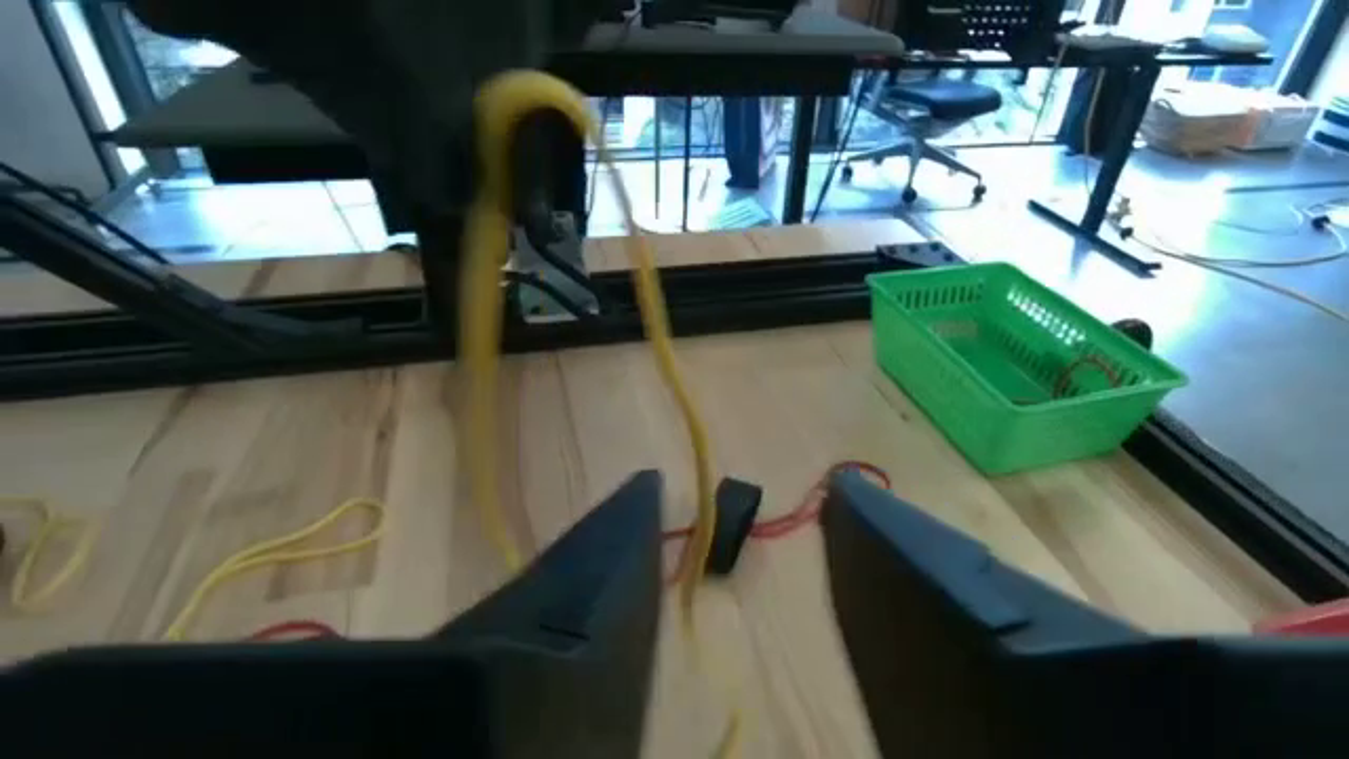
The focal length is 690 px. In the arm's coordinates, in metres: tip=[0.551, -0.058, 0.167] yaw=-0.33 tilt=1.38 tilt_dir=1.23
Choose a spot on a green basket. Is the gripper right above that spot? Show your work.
Green basket: at (1038, 386)
Where the gripper would land: below the image
Error right in the image ≈ 0.219 m
Error up in the image ≈ 0.284 m
Image right, in the arm's axes = (cos(yaw), sin(yaw)) = (cos(-0.33), sin(-0.33)) = (0.946, -0.324)
Image up, in the arm's axes = (-sin(yaw), cos(yaw)) = (0.324, 0.946)
Move = error right · image right + error up · image up = 0.219 · (0.946, -0.324) + 0.284 · (0.324, 0.946) = (0.299, 0.198) m
Goal = tip + move = (0.551, -0.058) + (0.299, 0.198) = (0.850, 0.140) m
Length of the move = √(0.299² + 0.198²) = 0.359 m
Lined up (within 0.02 m)? 0.359 ≥ 0.02, so no
